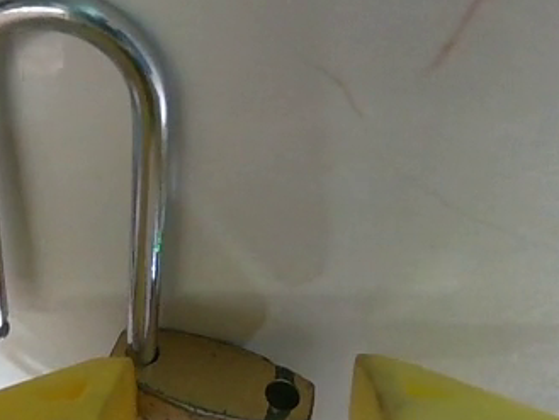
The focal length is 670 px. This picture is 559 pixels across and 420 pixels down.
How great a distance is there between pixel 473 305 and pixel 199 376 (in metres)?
0.039

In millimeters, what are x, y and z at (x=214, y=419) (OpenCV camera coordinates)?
(-9, 28, 94)

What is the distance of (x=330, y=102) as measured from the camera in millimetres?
71

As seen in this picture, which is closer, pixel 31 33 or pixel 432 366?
pixel 31 33

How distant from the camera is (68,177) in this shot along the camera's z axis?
0.269 ft

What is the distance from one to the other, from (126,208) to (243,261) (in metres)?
0.017

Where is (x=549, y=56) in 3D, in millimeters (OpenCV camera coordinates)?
(26, -15, 65)

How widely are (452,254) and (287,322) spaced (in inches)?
1.04

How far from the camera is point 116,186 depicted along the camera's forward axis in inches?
3.25

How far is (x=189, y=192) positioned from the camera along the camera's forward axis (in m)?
0.082

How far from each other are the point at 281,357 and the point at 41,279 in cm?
3.8

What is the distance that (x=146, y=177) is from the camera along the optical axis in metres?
0.080

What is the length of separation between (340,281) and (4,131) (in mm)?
47

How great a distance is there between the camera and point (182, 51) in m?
0.068

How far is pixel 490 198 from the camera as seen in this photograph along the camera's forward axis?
0.079m

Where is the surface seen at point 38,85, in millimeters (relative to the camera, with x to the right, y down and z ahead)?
(-27, -14, 72)

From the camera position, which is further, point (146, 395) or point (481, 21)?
point (146, 395)

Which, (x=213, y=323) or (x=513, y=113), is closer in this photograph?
(x=513, y=113)

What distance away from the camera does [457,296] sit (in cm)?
9.2

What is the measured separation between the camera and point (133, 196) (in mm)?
83

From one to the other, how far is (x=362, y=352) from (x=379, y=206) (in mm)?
30
